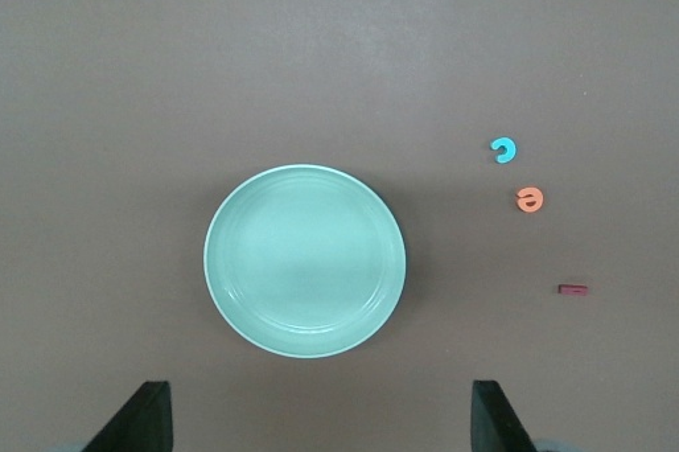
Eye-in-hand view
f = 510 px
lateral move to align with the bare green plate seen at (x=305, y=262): 4 cm to the left.
